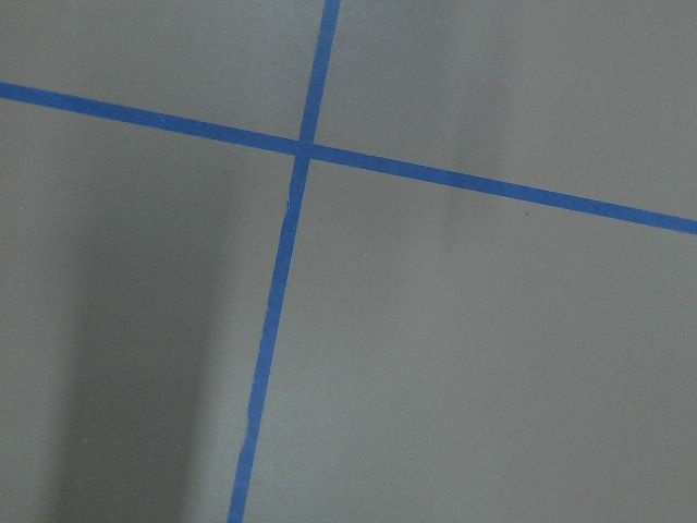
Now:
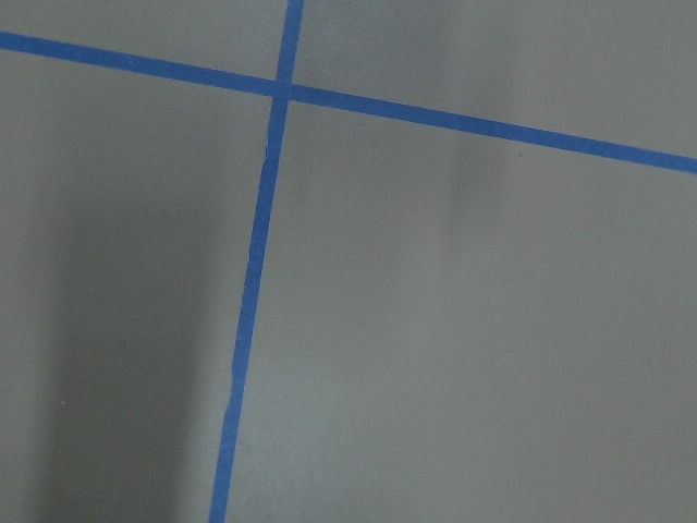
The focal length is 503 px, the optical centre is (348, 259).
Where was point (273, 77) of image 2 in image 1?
[297, 138]
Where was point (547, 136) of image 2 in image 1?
[552, 197]
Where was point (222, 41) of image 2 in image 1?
[250, 103]
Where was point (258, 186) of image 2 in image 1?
[279, 239]
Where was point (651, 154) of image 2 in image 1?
[651, 215]
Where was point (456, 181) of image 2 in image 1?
[466, 237]
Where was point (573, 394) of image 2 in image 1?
[574, 443]
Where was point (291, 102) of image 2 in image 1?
[312, 161]
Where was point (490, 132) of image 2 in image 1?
[499, 192]
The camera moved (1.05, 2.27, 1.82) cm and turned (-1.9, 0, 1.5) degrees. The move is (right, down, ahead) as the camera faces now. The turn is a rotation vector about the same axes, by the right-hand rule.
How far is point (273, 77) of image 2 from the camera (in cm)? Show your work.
Same point in image 1: (297, 138)
Lens distortion: small
Corrected for the turn = (297, 138) rotated by (1.9, 0, -1.5) degrees = (293, 122)
Parallax in y = 122 − 77 = 45 px
Pixels from centre = 122 − 259 = -137 px
Depth = (focal length × move down − pixels from centre × move ahead) / parallax = (503 × 2.27 − (-137) × 1.82) / 45 = (1141.81 − (-249.34)) / 45 = 1391.15 / 45 = 30.9 cm
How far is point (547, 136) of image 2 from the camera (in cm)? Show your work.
Same point in image 1: (552, 197)
Lens distortion: small
Corrected for the turn = (552, 197) rotated by (1.9, 0, -1.5) degrees = (551, 175)
Parallax in y = 175 − 136 = 39 px
Pixels from centre = 175 − 259 = -84 px
Depth = (focal length × move down − pixels from centre × move ahead) / parallax = (503 × 2.27 − (-84) × 1.82) / 39 = (1141.81 − (-152.88)) / 39 = 1294.69 / 39 = 33.2 cm
